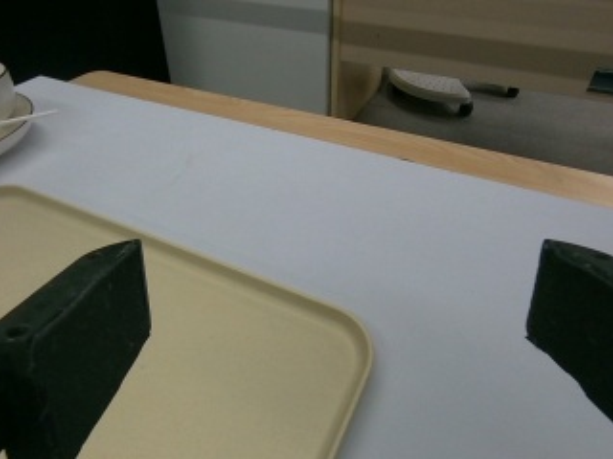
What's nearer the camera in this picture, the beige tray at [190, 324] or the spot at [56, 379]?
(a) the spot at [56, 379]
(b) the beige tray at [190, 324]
a
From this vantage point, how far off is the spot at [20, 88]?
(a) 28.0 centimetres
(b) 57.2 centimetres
b
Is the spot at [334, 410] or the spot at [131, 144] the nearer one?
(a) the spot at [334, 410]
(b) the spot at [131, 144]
a
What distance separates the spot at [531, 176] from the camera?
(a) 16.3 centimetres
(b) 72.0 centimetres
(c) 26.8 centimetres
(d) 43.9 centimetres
d
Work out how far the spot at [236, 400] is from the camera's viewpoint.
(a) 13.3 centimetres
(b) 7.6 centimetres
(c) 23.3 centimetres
c
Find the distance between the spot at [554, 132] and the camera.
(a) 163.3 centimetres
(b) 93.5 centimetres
a
